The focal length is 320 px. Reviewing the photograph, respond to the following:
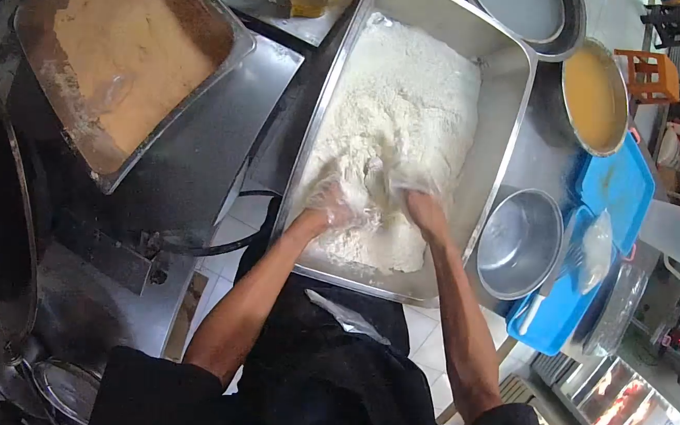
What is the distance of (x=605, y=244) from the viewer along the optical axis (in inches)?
25.44

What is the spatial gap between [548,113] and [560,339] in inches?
27.78

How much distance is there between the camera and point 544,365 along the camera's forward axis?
5.841ft

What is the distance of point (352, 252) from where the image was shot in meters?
0.583

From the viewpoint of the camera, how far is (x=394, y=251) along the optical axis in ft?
2.023

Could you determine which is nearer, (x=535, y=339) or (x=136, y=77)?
(x=136, y=77)

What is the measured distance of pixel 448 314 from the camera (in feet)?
1.401

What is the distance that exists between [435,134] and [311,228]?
0.328 m

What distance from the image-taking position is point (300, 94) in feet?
2.365

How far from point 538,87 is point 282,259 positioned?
0.702 metres

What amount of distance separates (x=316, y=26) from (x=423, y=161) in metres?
0.327

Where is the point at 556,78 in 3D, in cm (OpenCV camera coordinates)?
(54.3, -35.9, 62.3)

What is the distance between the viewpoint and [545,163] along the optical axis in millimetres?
662

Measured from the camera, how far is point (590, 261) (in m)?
0.676

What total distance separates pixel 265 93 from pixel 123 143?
0.276 m

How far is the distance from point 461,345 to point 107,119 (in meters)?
0.697

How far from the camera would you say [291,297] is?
44.6cm

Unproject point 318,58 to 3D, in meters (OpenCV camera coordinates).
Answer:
(-0.040, -0.291, 0.554)

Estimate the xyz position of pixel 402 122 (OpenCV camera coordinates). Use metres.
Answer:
(0.117, -0.171, 0.577)
